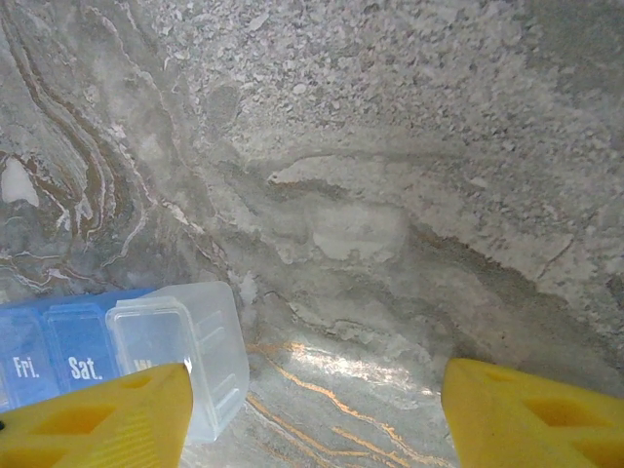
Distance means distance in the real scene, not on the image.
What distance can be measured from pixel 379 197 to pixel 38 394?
0.125 m

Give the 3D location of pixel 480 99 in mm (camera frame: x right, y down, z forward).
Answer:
(36, -29, 81)

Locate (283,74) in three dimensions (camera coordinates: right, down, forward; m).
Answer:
(-0.008, -0.041, 0.096)

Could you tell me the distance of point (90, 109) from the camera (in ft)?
0.404

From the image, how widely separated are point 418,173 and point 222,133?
0.179ft

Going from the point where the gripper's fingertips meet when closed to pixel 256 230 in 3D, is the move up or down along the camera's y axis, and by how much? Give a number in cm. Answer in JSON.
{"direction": "up", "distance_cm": 3.7}

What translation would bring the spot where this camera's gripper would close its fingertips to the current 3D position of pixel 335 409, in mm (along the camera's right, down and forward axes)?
(5, 14, 14)

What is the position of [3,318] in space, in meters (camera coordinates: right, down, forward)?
(-0.102, 0.028, 0.124)

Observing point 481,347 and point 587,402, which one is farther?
point 481,347

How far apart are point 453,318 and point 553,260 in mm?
25

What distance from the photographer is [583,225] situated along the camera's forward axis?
78mm

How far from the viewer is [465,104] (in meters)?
0.082

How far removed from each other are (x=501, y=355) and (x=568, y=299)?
0.063 feet

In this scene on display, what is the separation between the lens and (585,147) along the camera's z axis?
2.96 inches

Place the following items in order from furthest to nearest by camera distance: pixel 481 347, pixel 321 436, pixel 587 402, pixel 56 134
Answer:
pixel 56 134
pixel 321 436
pixel 481 347
pixel 587 402

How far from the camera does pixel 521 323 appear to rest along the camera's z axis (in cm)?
8.5

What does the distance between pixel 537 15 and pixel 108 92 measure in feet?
0.386

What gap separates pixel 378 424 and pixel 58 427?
0.075 metres

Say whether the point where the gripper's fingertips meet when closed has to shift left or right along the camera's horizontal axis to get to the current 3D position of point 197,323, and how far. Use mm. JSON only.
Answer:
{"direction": "left", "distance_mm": 30}

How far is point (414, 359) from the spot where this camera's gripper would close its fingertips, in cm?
2.5

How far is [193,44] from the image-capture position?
104mm

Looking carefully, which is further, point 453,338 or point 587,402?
point 453,338

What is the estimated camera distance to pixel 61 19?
12.1 centimetres

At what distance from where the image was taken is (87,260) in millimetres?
136

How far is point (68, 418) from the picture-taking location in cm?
7.0

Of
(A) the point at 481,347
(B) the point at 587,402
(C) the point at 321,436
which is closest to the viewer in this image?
(B) the point at 587,402
